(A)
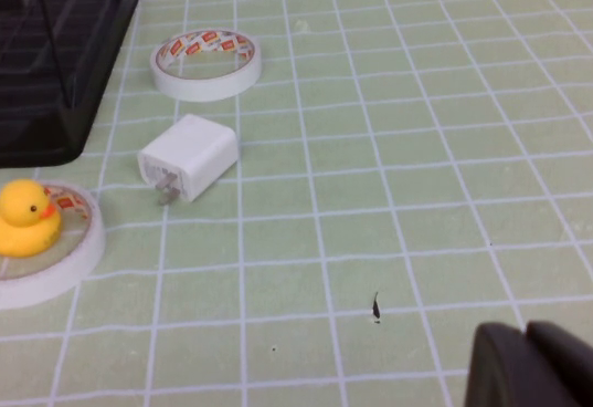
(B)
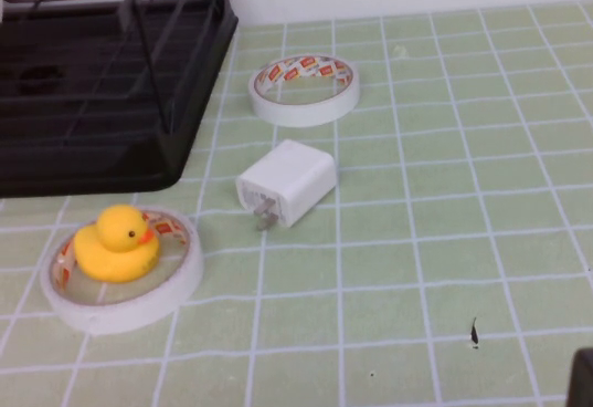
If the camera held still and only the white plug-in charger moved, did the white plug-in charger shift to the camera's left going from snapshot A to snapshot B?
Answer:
No.
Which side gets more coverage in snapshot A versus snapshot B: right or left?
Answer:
Right.
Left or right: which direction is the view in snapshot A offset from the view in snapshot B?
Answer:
Right.
